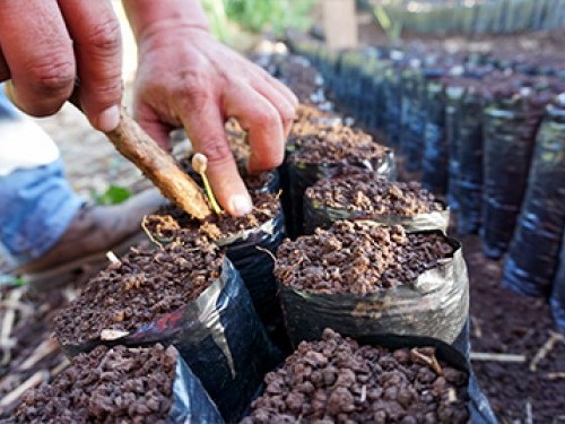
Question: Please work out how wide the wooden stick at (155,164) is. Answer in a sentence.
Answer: From the image, the width of the wooden stick at (155,164) is estimated at 1.8 cm.

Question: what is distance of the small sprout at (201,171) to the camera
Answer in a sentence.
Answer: The distance from the camera to the small sprout at (201,171) is 45.0 cm.

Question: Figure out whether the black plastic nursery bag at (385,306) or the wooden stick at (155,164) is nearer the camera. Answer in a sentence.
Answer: Out of the wooden stick at (155,164) and the black plastic nursery bag at (385,306), closest to the camera is the black plastic nursery bag.

